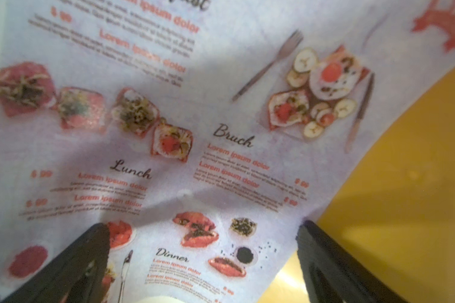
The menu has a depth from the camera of 8 centimeters.
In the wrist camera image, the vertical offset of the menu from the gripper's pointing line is 7 centimeters up.
